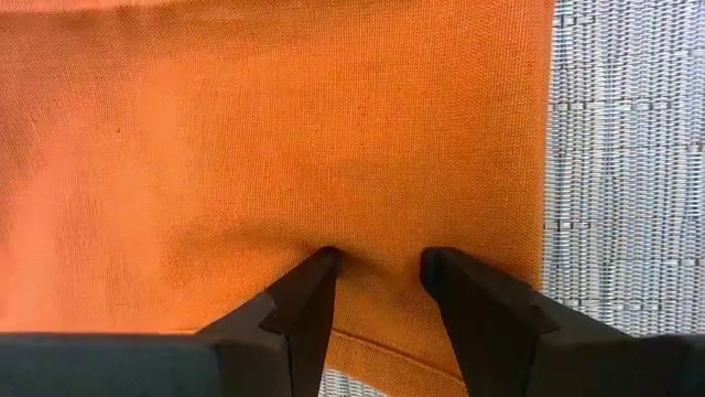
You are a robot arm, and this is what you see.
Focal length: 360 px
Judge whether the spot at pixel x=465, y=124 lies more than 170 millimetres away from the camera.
no
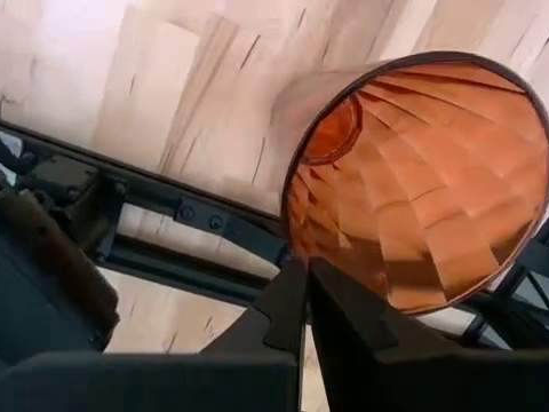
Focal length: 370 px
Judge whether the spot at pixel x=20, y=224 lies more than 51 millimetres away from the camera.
yes
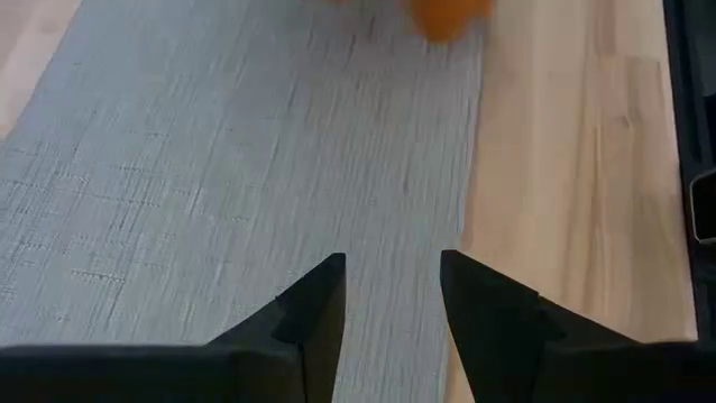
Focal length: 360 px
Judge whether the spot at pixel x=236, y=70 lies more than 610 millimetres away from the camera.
no
